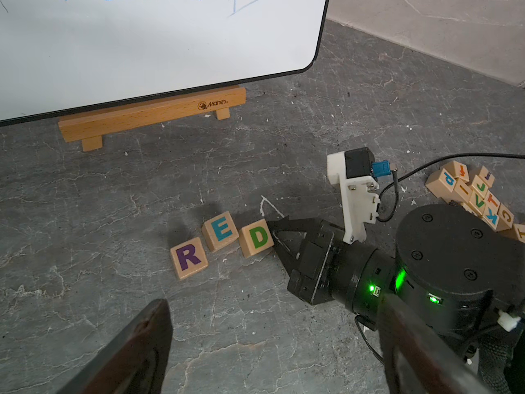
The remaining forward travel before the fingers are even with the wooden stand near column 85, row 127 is 182mm.
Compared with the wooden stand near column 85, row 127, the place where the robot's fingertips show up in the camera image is lower.
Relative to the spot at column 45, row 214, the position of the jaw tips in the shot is lower.
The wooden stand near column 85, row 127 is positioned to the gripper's left.
